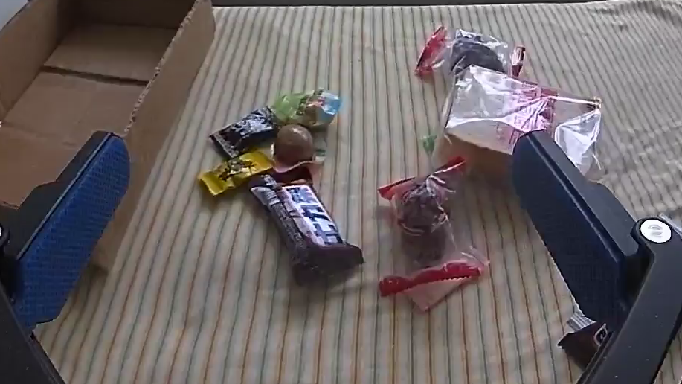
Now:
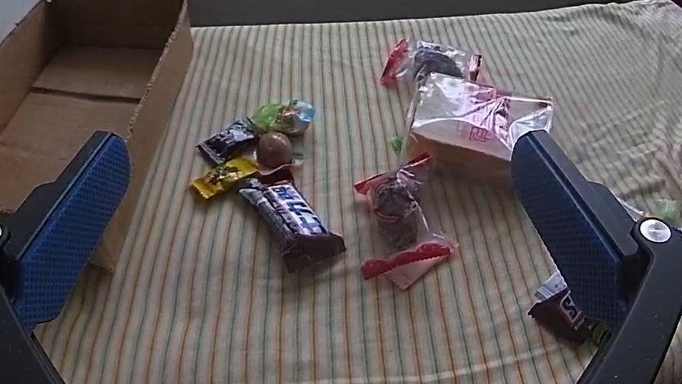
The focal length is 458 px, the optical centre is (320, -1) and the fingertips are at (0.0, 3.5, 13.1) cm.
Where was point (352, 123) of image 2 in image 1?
[381, 117]
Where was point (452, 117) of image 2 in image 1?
[491, 117]
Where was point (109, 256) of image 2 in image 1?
[105, 255]
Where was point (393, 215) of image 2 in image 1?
[418, 228]
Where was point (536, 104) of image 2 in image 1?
[583, 106]
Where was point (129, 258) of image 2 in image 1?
[126, 257]
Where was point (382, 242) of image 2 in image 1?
[405, 255]
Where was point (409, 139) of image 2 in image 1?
[442, 140]
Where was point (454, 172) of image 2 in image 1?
[490, 178]
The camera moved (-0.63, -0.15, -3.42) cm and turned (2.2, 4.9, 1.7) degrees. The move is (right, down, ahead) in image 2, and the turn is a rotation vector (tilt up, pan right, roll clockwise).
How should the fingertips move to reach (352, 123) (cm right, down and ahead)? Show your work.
Same point in image 1: (381, 117)
Lens distortion: small
Corrected for the turn = (381, 117) rotated by (-2.2, -4.9, -1.7) degrees = (346, 134)
Parallax in y = 134 - 123 = 11 px
Pixels from centre = 134 - (-1) = 135 px
Depth = (focal length × move down - pixels from centre × move ahead) / parallax = (458 × (-0.15) - 135 × (-3.42)) / 11 = (-68.7 - (-461.7)) / 11 = 393 / 11 = 35.7 cm
Right of the camera ≈ 2.6 cm
Down from the camera ≈ 9.9 cm
Offset = (right, down, depth) - fingertips = (2.6, 9.9, 35.7) - (0.0, 3.5, 13.1) = (2.6, 6.4, 22.6) cm
Between the fingers? no
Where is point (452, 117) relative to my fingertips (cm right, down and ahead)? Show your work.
Same point in image 1: (491, 117)
Lens distortion: too large to triangulate
Depth ≈ 30.3 cm
Right of the camera ≈ 9.2 cm
Down from the camera ≈ 8.2 cm
Offset = (right, down, depth) - fingertips = (9.2, 8.2, 30.3) - (0.0, 3.5, 13.1) = (9.2, 4.7, 17.2) cm
Between the fingers? no
